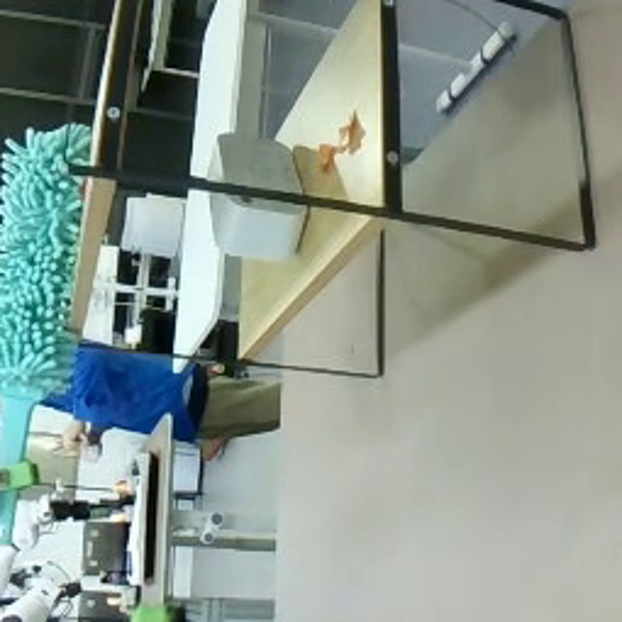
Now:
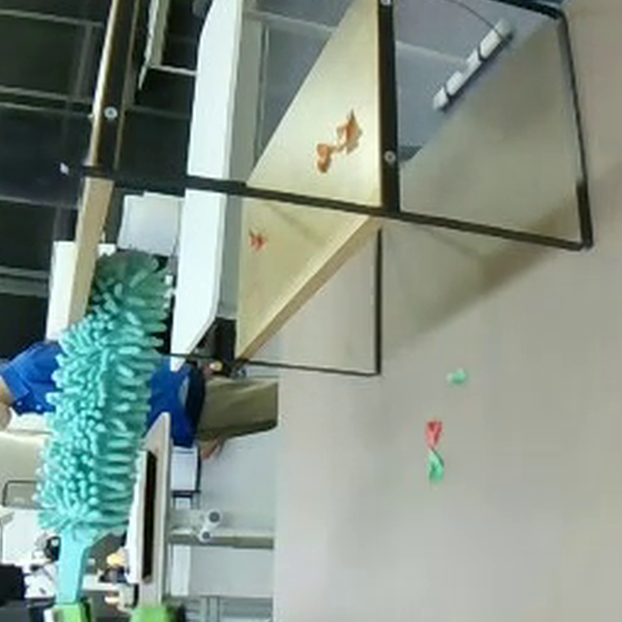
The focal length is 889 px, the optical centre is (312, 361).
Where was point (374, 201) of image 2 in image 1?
[376, 201]
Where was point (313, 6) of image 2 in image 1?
[316, 8]
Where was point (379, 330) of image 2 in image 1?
[381, 331]
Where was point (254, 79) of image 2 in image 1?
[257, 81]
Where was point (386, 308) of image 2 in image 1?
[388, 310]
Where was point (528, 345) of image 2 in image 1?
[529, 346]
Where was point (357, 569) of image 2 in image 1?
[358, 570]
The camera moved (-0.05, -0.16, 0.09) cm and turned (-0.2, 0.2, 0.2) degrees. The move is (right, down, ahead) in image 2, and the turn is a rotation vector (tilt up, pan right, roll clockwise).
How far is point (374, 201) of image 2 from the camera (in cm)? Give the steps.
In image 1: (376, 201)
Lens distortion: small
Corrected for the turn = (376, 201) rotated by (0.2, -0.2, -0.2) degrees = (372, 198)
Shift in y = 198 − 201 = -3 px, too small to triangulate
Depth ≈ 54.9 cm
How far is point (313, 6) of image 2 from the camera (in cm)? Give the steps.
In image 1: (316, 8)
Lens distortion: too large to triangulate
Depth ≈ 241.4 cm
